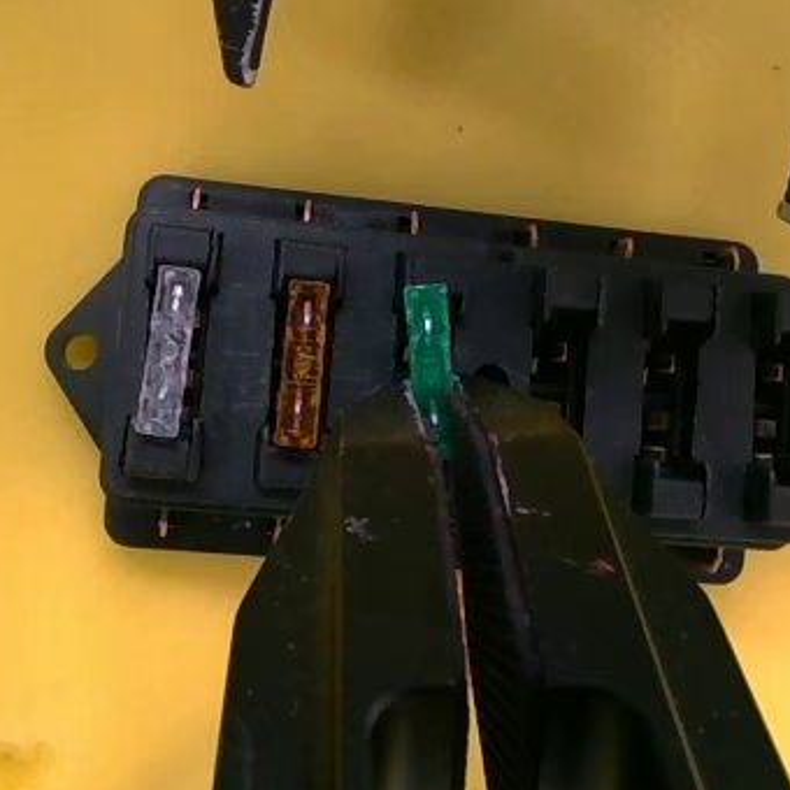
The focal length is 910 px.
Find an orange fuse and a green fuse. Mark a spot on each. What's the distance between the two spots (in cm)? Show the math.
Orange fuse: at (303, 382), depth ≈ 11.3 cm
Green fuse: at (424, 352), depth ≈ 10.6 cm
Difference across the image ≈ 1.5 cm
Depth difference = 11.3 − 10.6 = 0.7 cm
Total distance = √(difference across the image² + depth difference²) = √(1.5² + 0.7²) = 1.7 cm
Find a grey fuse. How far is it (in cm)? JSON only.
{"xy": [173, 356], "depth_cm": 10.9}
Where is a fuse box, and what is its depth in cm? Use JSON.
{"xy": [233, 361], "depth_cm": 11.3}
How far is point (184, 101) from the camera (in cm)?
13.4
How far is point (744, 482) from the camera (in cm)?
11.8
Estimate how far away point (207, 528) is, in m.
0.123
